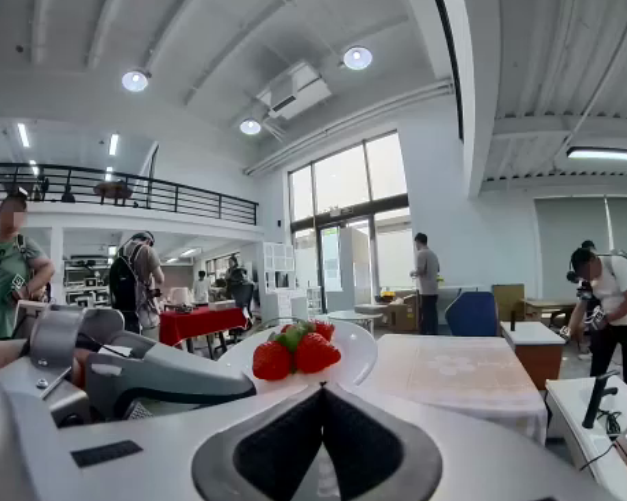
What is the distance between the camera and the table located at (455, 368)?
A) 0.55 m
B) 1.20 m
A

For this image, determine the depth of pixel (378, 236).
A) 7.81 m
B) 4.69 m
B

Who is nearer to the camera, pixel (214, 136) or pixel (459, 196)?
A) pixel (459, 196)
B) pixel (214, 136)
A

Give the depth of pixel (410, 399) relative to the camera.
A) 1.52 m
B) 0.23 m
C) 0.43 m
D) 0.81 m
C

